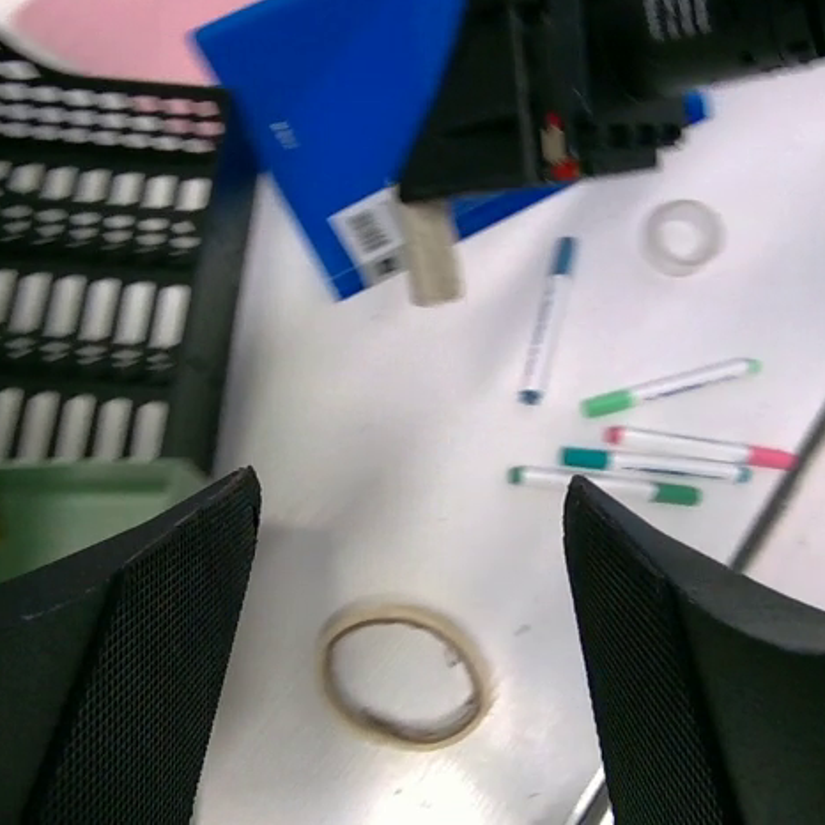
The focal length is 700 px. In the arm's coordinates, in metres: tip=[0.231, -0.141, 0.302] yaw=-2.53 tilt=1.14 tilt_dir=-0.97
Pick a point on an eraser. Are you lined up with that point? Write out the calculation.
Eraser: at (432, 268)
Where the gripper would land, going straight down: (415, 555)
Error right in the picture ≈ 0.006 m
Error up in the picture ≈ 0.110 m
Picture right, in the arm's axes = (cos(yaw), sin(yaw)) = (cos(-2.53), sin(-2.53)) = (-0.819, -0.574)
Picture up, in the arm's axes = (-sin(yaw), cos(yaw)) = (0.574, -0.819)
Move = error right × picture right + error up × picture up = 0.006 × (-0.819, -0.574) + 0.110 × (0.574, -0.819) = (0.058, -0.094) m
Goal = tip + move = (0.231, -0.141) + (0.058, -0.094) = (0.289, -0.235) m
Length of the move = √(0.058² + (-0.094)²) = 0.110 m
Lined up (within 0.02 m)? 0.110 ≥ 0.02, so no
